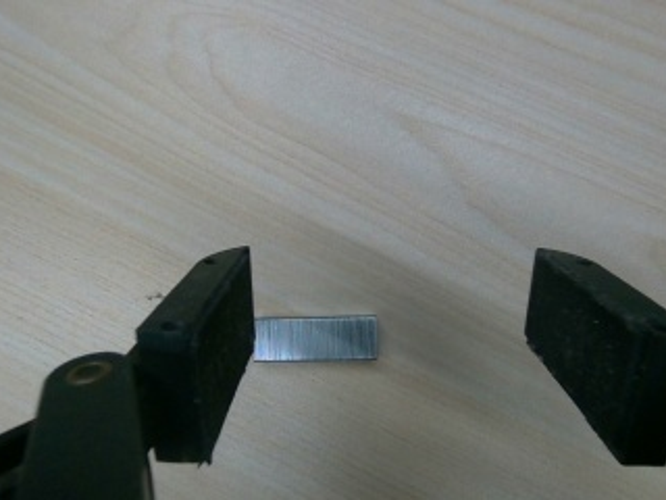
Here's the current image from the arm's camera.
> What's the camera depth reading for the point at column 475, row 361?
13.6 cm.
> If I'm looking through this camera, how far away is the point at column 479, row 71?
14.5 cm.
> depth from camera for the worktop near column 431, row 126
14.4 cm.
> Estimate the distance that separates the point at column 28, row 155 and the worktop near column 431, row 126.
13.4 cm.
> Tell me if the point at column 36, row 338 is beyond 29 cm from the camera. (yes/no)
No.
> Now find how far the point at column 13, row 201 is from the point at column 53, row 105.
3.4 cm.
